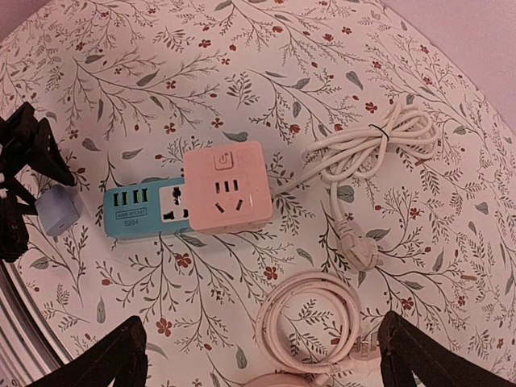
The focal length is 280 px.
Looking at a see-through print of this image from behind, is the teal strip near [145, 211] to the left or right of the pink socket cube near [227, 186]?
Right

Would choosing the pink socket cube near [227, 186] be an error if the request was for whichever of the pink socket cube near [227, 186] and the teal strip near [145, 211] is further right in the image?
No

